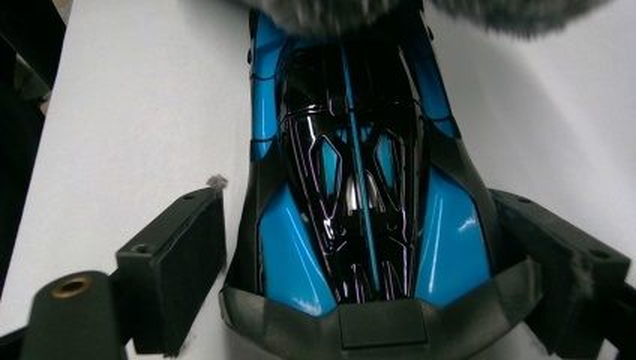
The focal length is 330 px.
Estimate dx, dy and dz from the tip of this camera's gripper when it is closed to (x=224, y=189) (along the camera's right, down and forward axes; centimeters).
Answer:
(-4.2, -0.5, 0.3)

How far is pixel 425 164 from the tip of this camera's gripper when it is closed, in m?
0.04

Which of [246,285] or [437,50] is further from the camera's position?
[437,50]

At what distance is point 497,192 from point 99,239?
0.433ft

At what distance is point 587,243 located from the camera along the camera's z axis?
62 millimetres

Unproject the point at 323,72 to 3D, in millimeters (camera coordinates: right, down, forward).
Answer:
(2, -29, 87)

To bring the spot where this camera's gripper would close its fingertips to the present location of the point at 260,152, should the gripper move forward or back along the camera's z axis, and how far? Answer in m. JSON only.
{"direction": "back", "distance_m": 0.028}

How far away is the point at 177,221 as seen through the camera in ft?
0.24

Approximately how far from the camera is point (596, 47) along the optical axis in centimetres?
13.0

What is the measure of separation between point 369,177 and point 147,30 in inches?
6.10

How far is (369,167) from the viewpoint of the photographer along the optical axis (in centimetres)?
7.6

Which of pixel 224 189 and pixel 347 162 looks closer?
pixel 347 162

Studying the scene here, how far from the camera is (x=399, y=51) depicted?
90mm

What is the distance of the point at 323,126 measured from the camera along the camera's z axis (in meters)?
0.08

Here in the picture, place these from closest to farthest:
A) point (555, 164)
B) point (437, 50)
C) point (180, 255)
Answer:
point (180, 255), point (555, 164), point (437, 50)

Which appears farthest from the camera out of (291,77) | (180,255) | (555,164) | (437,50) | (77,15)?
(77,15)

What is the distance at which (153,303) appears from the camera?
6.1cm

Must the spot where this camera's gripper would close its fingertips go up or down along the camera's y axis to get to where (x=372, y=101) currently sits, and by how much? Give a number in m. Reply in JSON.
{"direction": "up", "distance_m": 0.028}

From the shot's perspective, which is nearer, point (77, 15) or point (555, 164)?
point (555, 164)

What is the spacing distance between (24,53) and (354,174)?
1.607 ft

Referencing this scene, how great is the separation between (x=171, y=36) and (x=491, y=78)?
15.0 centimetres

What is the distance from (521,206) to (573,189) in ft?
0.15

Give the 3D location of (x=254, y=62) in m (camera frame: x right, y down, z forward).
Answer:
(-0.019, -0.037, 0.100)

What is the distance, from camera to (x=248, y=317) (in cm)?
6.0

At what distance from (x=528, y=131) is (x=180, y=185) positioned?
13.0 centimetres

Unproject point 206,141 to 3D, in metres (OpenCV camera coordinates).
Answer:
(-0.045, -0.016, 0.131)

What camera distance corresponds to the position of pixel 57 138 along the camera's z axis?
0.14m
